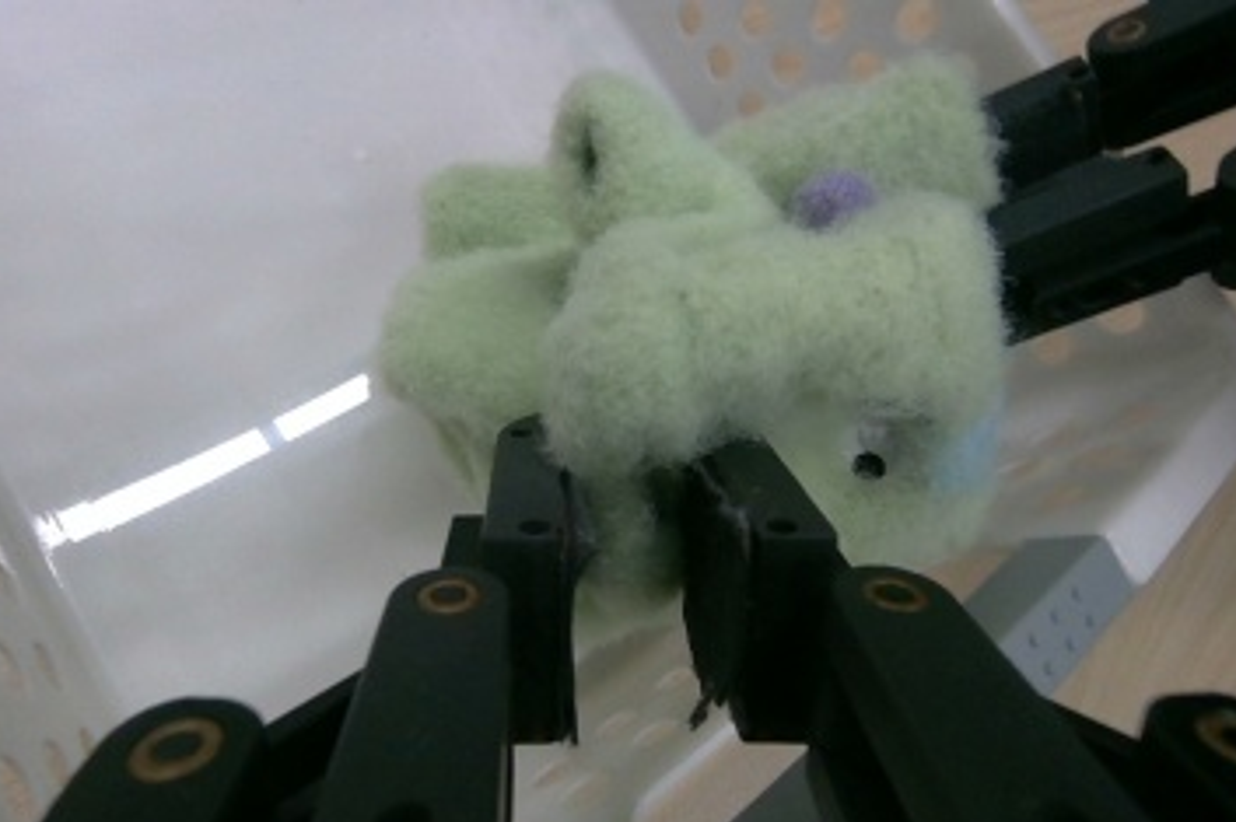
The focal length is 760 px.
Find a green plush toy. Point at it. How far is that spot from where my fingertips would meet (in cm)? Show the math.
Where the fingertips would meet: at (628, 470), depth ≈ 11.4 cm
Green plush toy: at (684, 292), depth ≈ 8.1 cm
Ahead = object depth - fingertip depth = 8.1 - 11.4 = -3.3 cm
Right of the fingertips ≈ 0.3 cm
Down from the fingertips ≈ -2.1 cm
Straight-line distance = √(ahead² + right² + down²) = √((-3.3)² + 0.3² + (-2.1)²) = 3.9 cm
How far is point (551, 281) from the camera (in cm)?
10.2
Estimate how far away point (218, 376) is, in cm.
15.9
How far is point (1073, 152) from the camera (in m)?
0.125
